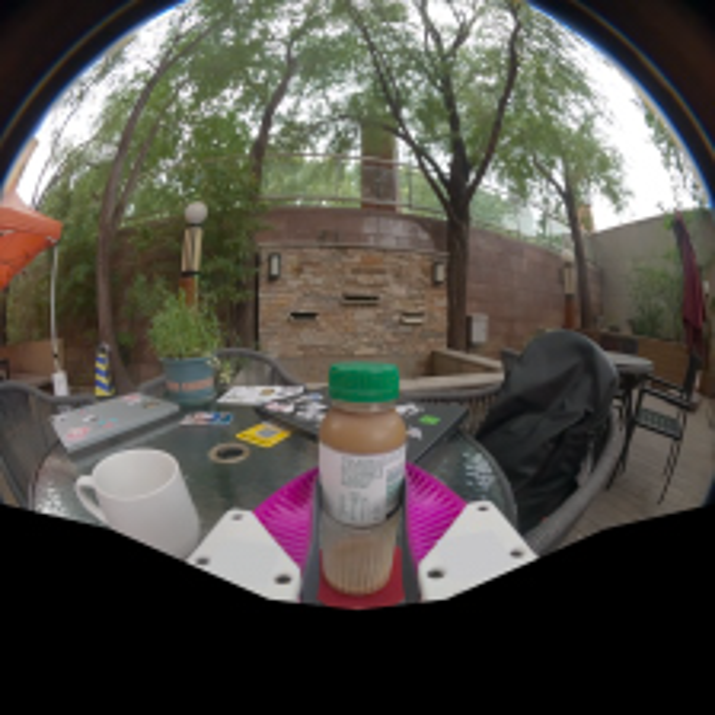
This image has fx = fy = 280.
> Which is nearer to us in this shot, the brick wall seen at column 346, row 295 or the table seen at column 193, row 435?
the table
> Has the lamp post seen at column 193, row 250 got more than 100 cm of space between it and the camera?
yes
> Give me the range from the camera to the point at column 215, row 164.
227 cm
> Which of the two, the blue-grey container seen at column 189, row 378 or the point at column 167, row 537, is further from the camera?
the blue-grey container seen at column 189, row 378
